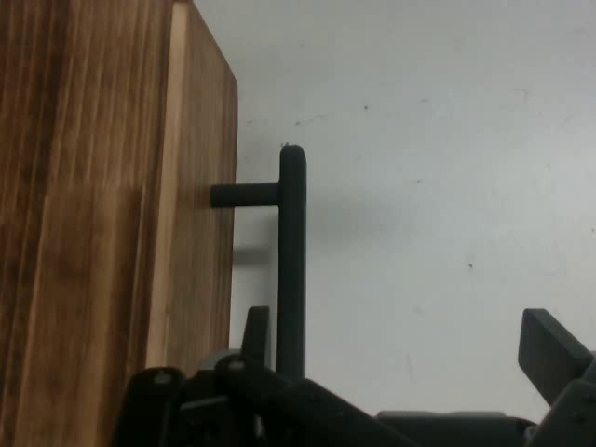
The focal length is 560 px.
- Say the depth of the spot at (x=54, y=185). Report lengths in cm. No need to be exact. Just the number.
= 27
- closer to camera: the spot at (x=128, y=421) or the handle near (x=291, y=242)?
= spot at (x=128, y=421)
- Please report the distance between the lens and the spot at (x=541, y=355). Report lengths in cm. No need to be exact. Just the number.
= 16
- The spot at (x=571, y=243) — depth? Report lengths in cm. No need to be exact. Just the number.
= 35
- Which one is closer up, the spot at (x=134, y=395) or the spot at (x=105, y=310)?
= spot at (x=134, y=395)
